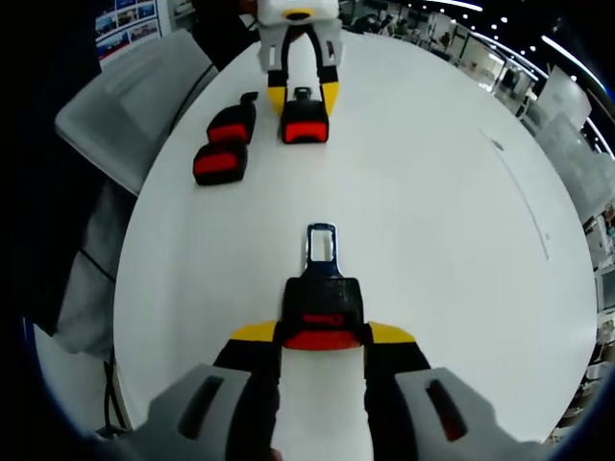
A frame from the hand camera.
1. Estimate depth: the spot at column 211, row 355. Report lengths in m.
Roughly 0.118 m.
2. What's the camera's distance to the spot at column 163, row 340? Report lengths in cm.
Roughly 11.7 cm.
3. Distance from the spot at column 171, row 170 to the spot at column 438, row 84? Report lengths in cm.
Roughly 66.6 cm.
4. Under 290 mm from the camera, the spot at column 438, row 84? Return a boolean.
False
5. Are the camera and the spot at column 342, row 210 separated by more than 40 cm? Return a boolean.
False
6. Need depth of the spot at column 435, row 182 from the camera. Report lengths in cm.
Roughly 19.5 cm.
